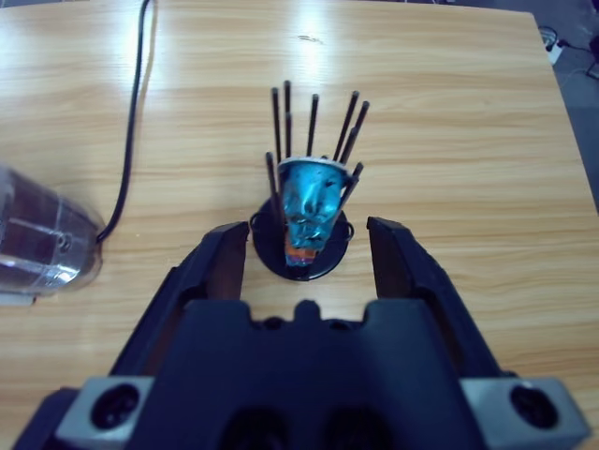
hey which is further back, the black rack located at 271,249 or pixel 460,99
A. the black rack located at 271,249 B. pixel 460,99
B. pixel 460,99
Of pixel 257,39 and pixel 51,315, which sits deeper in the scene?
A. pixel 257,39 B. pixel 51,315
A. pixel 257,39
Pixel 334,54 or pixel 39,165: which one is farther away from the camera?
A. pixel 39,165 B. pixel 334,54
B. pixel 334,54
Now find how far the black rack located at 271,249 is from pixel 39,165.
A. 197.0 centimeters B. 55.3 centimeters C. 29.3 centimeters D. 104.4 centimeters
C. 29.3 centimeters
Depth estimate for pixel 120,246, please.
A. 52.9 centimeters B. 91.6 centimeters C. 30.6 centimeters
C. 30.6 centimeters
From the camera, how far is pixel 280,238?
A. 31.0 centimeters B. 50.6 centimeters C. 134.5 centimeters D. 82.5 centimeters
A. 31.0 centimeters
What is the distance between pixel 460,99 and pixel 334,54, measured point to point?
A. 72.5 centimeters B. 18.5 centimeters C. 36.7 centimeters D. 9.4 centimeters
B. 18.5 centimeters
